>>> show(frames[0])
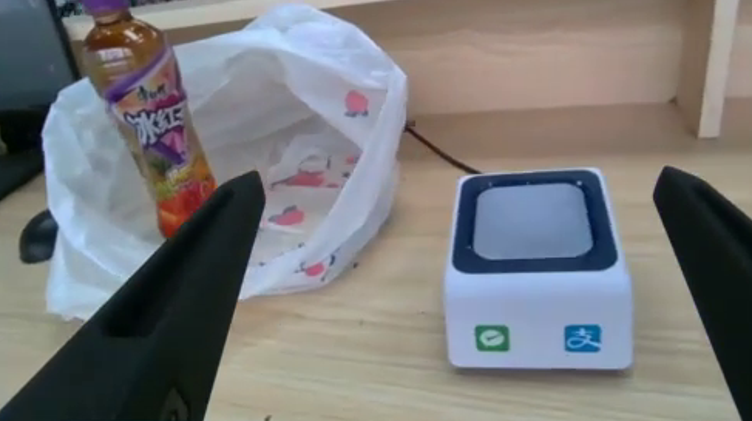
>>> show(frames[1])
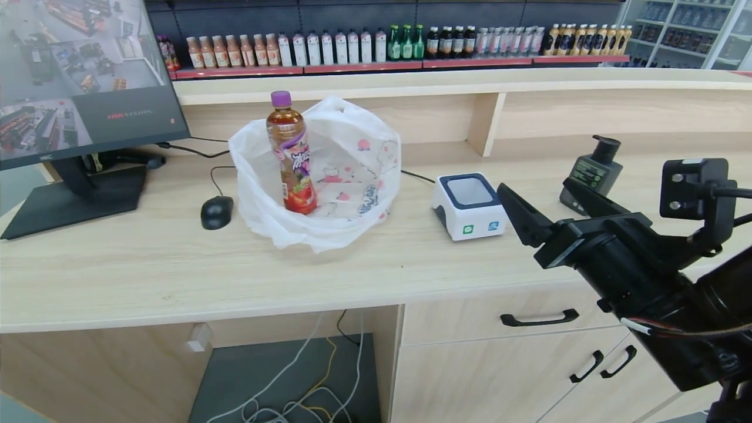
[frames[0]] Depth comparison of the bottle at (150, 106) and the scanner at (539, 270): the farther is the bottle.
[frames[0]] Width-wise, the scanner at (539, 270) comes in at 9 centimetres.
